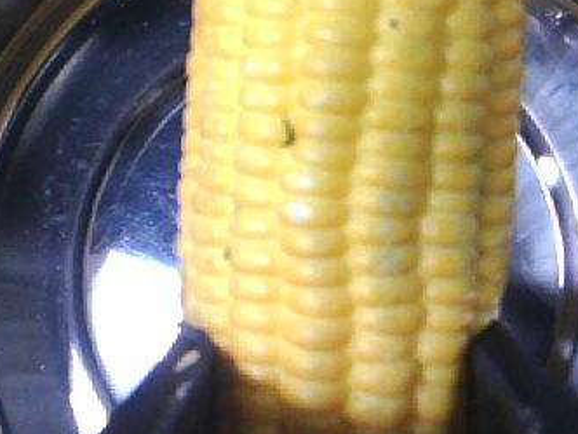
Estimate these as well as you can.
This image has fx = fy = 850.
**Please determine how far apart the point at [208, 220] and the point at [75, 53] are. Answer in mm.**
124mm

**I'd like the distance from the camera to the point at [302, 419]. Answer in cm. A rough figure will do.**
10cm

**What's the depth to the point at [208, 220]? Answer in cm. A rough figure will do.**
11cm

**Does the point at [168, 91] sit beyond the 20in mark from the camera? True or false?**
false

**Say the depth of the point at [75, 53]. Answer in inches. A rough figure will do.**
8in

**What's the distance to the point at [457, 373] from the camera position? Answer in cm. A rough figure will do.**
10cm

